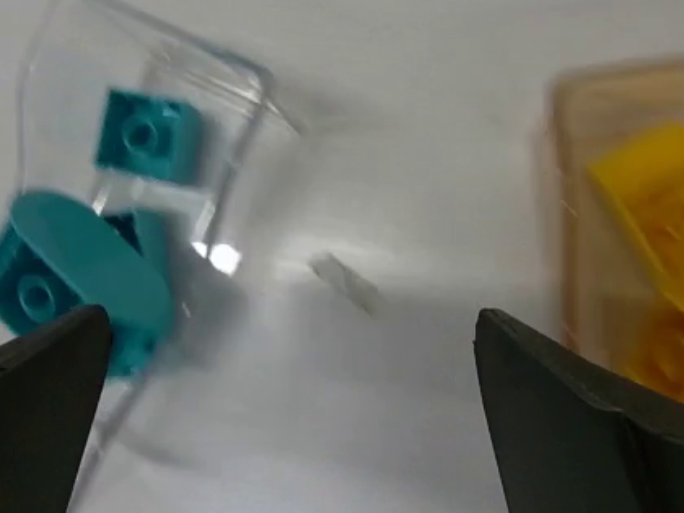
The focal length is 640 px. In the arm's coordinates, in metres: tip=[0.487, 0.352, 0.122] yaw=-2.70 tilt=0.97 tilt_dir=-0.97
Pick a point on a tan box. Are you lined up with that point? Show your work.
Tan box: at (577, 165)
Where the gripper would land if it went straight down: (360, 310)
Gap right in the image ≈ 0.080 m
Gap up in the image ≈ 0.053 m
Image right, in the arm's axes = (cos(yaw), sin(yaw)) = (cos(-2.70), sin(-2.70)) = (-0.904, -0.427)
Image up, in the arm's axes = (-sin(yaw), cos(yaw)) = (0.427, -0.904)
Move = gap right * image right + gap up * image up = 0.080 * (-0.904, -0.427) + 0.053 * (0.427, -0.904) = (-0.050, -0.082) m
New position = tip + move = (0.487, 0.352) + (-0.050, -0.082) = (0.437, 0.270) m
Length of the move = sqrt((-0.050)^2 + (-0.082)^2) = 0.096 m
Lined up (within 0.02 m)? 0.096 >= 0.02, so no
